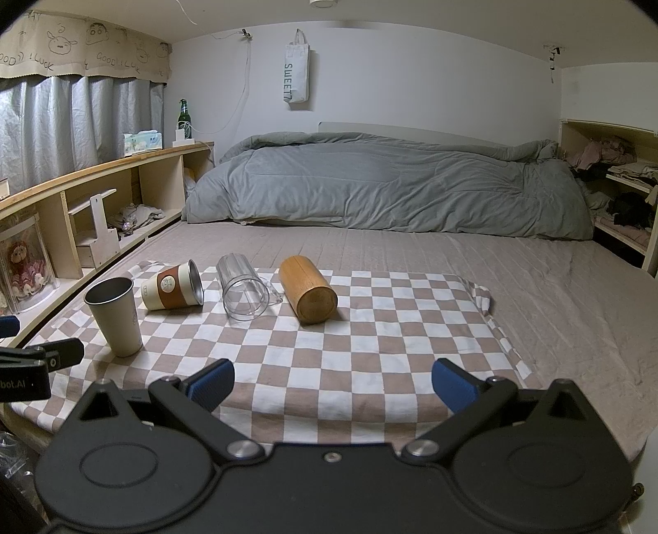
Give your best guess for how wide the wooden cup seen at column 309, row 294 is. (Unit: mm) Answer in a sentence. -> To grasp the wooden cup seen at column 309, row 294, the gripper must open about 71 mm.
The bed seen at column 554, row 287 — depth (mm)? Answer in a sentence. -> The depth of the bed seen at column 554, row 287 is 762 mm.
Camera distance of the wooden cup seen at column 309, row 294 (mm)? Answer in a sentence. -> The wooden cup seen at column 309, row 294 appears at a camera distance of 464 mm.
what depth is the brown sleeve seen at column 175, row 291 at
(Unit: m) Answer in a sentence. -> The depth of the brown sleeve seen at column 175, row 291 is 0.476 m.
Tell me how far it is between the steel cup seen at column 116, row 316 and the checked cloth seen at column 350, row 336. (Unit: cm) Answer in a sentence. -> The actual distance between the steel cup seen at column 116, row 316 and the checked cloth seen at column 350, row 336 is close to 35.0 cm.
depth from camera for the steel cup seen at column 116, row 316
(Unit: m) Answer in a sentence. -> Seen from the camera, the steel cup seen at column 116, row 316 lies at a depth of 0.350 m.
